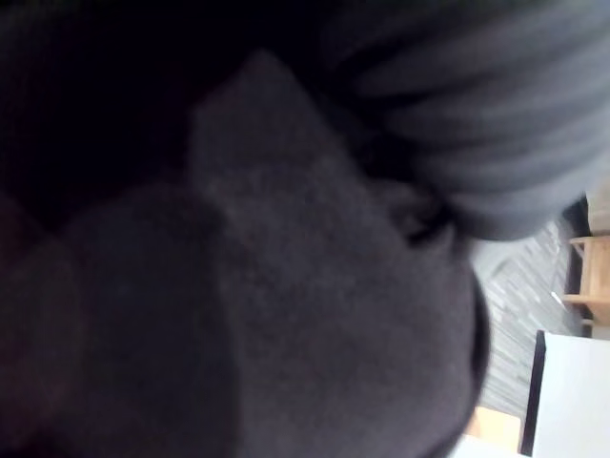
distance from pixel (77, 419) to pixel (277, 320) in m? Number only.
0.054
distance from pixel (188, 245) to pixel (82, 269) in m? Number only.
0.028
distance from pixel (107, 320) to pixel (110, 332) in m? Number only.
0.003
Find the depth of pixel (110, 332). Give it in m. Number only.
0.062
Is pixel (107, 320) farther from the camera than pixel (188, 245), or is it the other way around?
pixel (188, 245)
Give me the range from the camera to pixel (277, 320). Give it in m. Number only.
0.084
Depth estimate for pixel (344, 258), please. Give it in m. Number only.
0.081
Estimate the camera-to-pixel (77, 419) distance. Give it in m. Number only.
0.071
